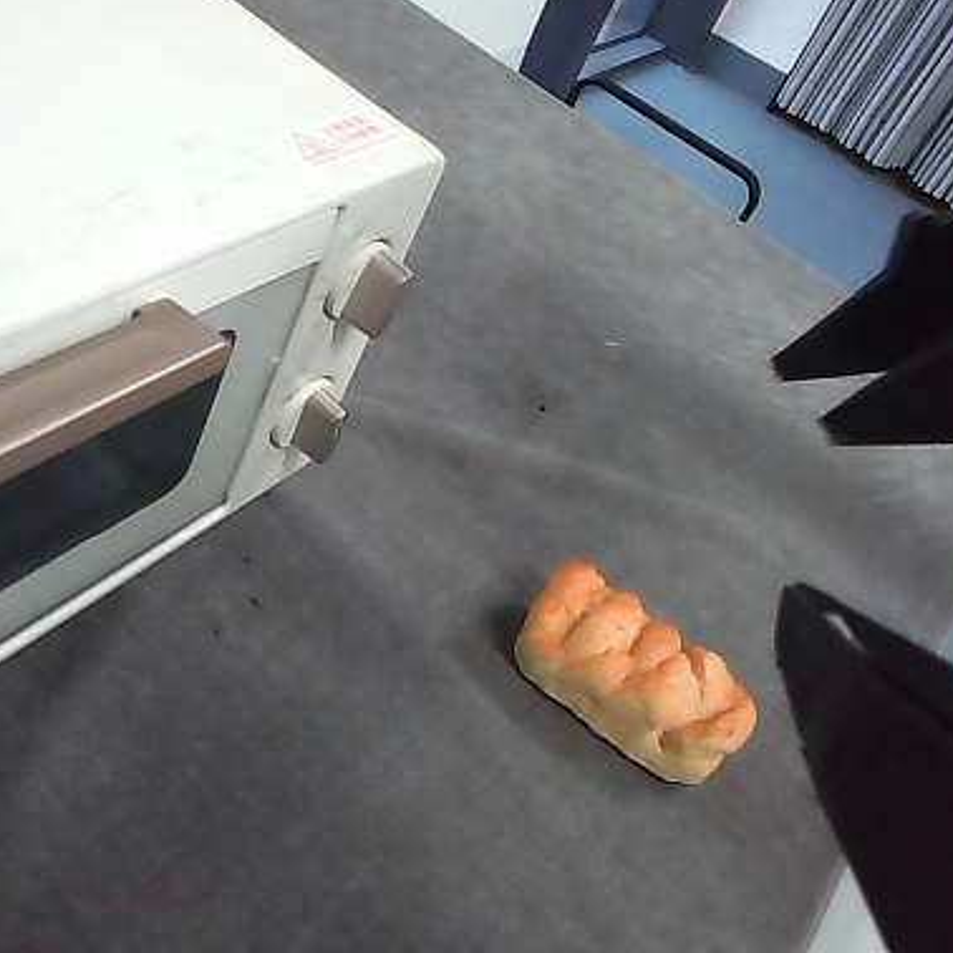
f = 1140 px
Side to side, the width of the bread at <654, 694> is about 0.057 m.
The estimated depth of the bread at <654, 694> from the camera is 0.488 m.
